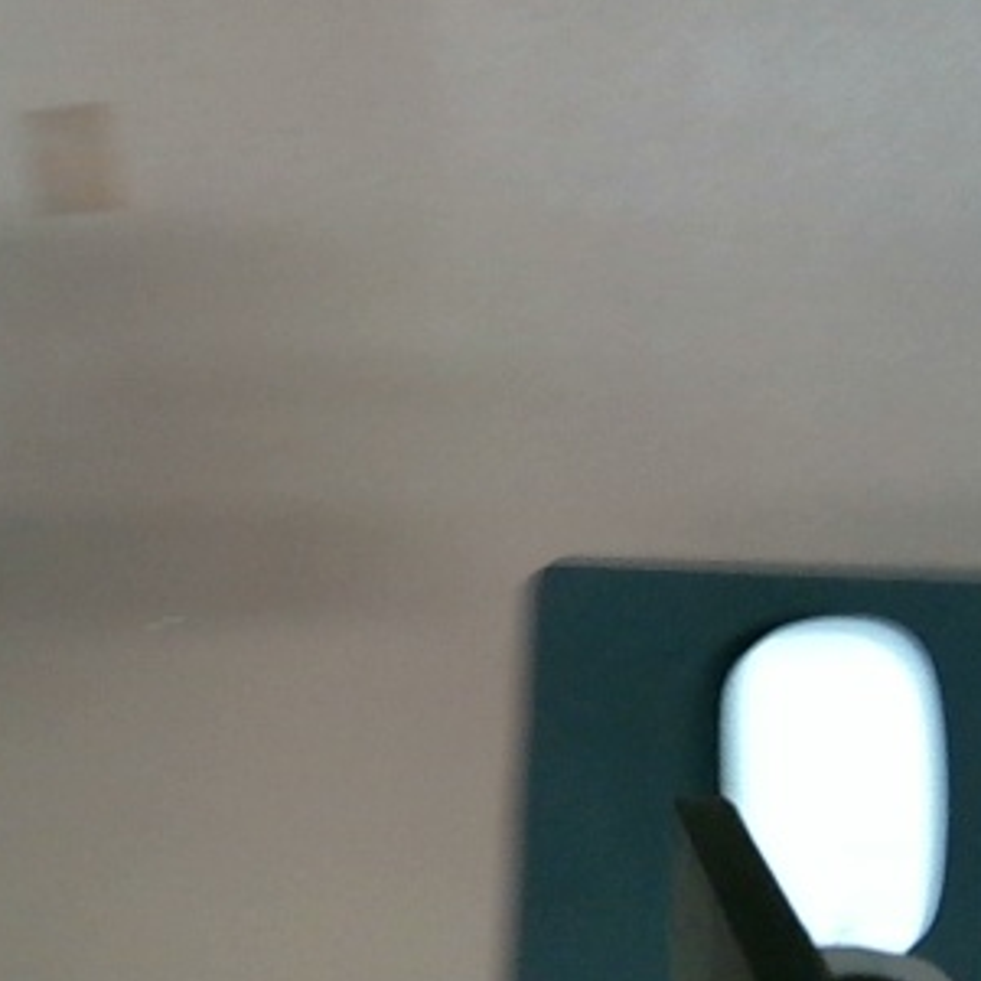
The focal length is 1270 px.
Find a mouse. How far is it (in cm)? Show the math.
Position in the image: (832, 777)
Edges: (721, 783), (946, 783)
Size in the image = 946 − 721 = 225 px
Real size ≈ 6.5 cm
Depth = focal length × real size ÷ size in the image = 1270 × 6.5 ÷ 225 = 36.7 cm
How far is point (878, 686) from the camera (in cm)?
36.4
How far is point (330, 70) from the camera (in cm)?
34.9
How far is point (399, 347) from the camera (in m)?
0.361
